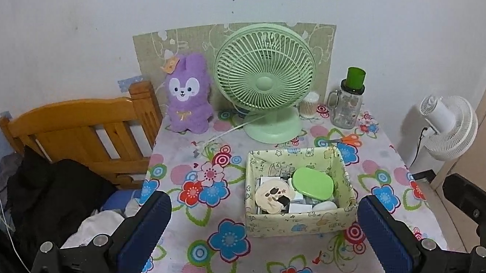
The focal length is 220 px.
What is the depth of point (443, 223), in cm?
105.2
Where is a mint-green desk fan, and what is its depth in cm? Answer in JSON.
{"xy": [264, 78], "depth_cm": 43.7}
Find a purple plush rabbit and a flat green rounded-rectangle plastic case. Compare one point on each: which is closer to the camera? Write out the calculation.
Purple plush rabbit: pixel (187, 96), depth: about 57.9 cm
Flat green rounded-rectangle plastic case: pixel (313, 183), depth: about 45.1 cm
Comparison: 45.1 < 57.9
Closer to the camera: flat green rounded-rectangle plastic case
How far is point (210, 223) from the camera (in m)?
0.430
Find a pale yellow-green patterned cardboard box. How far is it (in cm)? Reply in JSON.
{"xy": [299, 219], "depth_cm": 35.2}
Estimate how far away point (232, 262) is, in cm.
36.7
